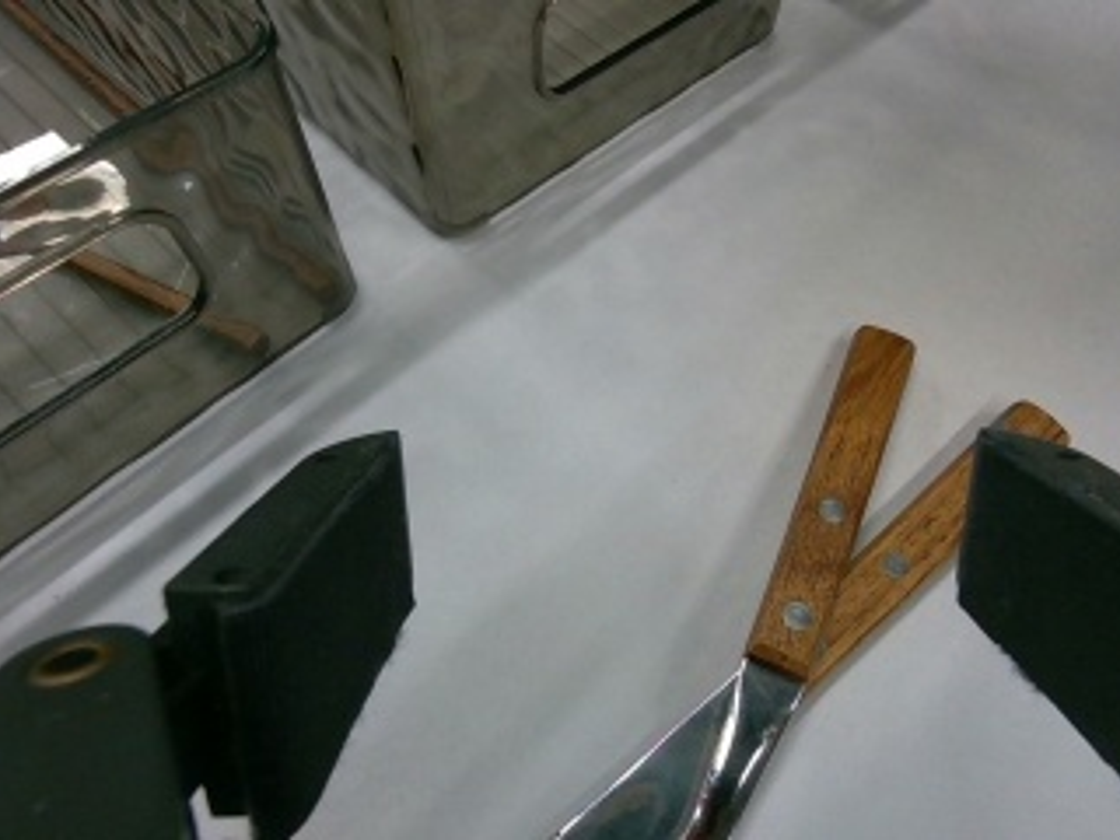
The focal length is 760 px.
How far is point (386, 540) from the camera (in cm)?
8.8
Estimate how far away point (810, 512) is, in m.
0.167
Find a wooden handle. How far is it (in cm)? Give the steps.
Position in the image: (810, 568)
Edges: (803, 491), (863, 511)
Size in the image = sqrt((863 - 803)**2 + (511 - 491)**2) = 63 px
Actual size ~ 1.4 cm
Depth = focal length * actual size / size in the image = 760 * 1.4 / 63 = 16.9 cm
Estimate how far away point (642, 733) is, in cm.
15.9
